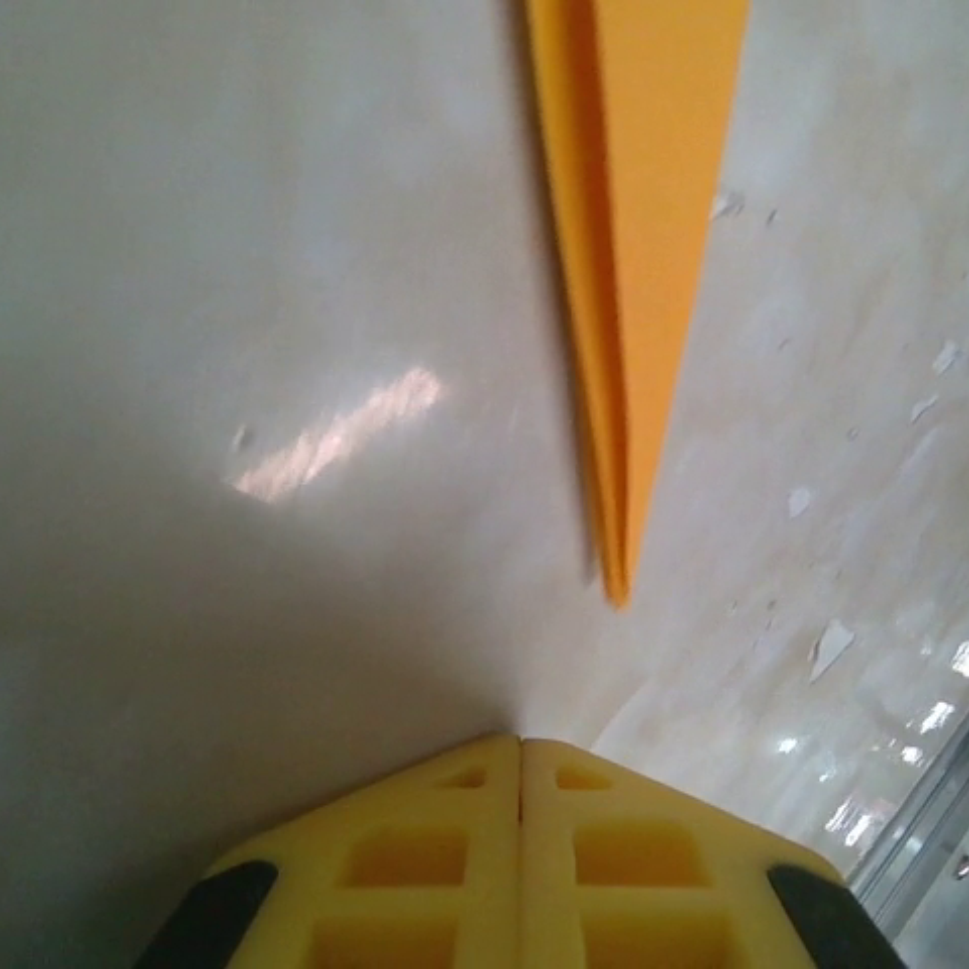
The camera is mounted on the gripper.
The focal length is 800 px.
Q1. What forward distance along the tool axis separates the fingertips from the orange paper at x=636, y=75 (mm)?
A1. 9

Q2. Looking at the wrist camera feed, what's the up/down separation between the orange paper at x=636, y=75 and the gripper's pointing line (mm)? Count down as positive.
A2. -74

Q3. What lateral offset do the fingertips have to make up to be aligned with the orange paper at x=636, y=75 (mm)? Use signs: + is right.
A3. 10

